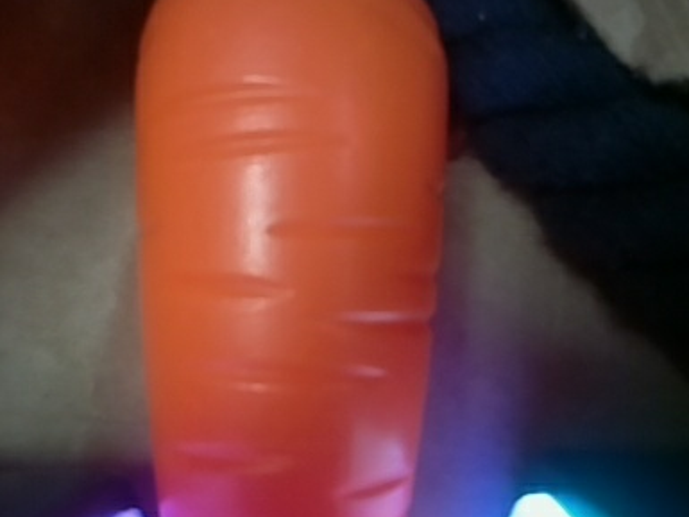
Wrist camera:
Operator: camera to the carrot at pixel (292,313) distance pls
Round it.
Robot: 5 centimeters
Operator: The spot at pixel (326,467) — depth? Round it.
Robot: 5 centimeters
Operator: Estimate the camera's range to the spot at pixel (9,188). Round it.
Robot: 6 centimeters
Operator: Please estimate how far the spot at pixel (47,308) lies from the carrot at pixel (292,313). Round it.
Robot: 3 centimeters
